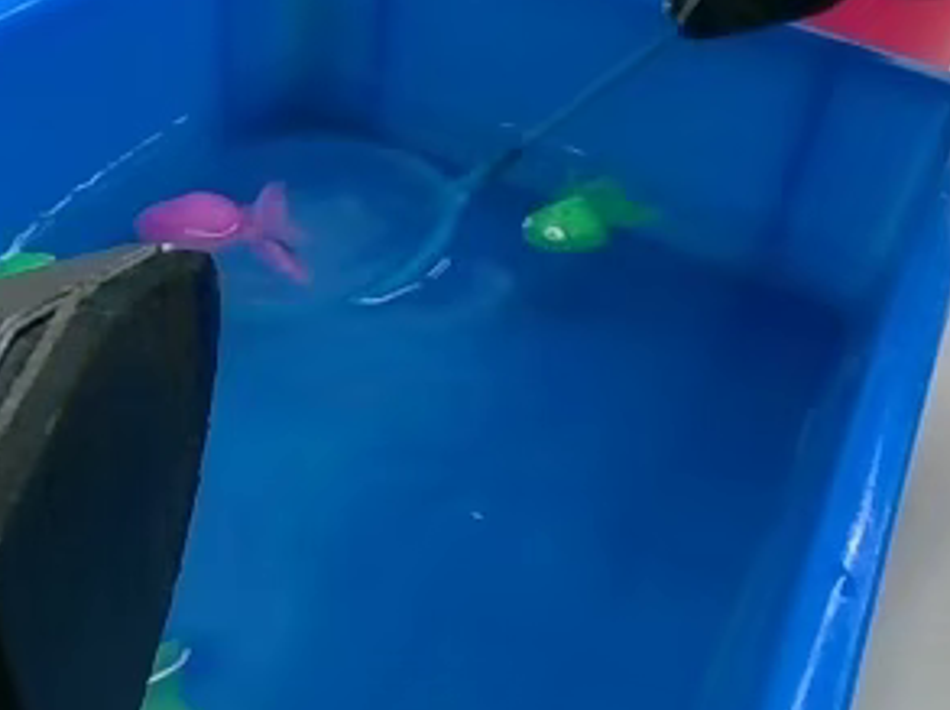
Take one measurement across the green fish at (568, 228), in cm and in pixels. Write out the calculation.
True size ≈ 2.6 cm
Edges: (537, 246), (624, 197)
Size in the image = sqrt((624 - 537)^2 + (246 - 197)^2) = 100 px
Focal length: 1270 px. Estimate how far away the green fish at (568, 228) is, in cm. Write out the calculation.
Depth = focal length * true size / size in the image = 1270 * 2.6 / 100 = 33.0 cm
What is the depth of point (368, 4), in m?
0.324
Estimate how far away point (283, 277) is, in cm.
29.9
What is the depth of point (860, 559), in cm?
17.3
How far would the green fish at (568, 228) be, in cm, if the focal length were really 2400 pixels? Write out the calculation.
Depth = focal length * true size / size in the image = 2400 * 2.6 / 100 = 62.4 cm
